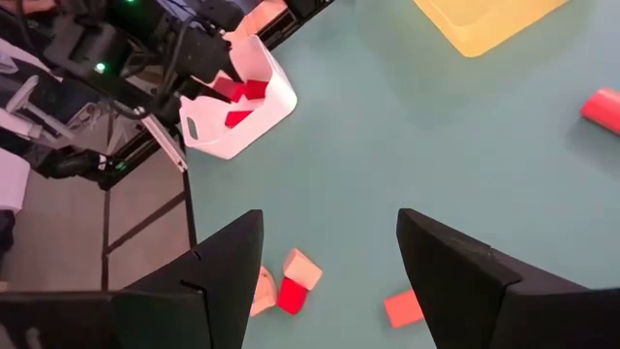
Compute the distance between the fingertips and the orange block @ (403,309). Answer in cm. Leave out the unit.
Answer:
27.2
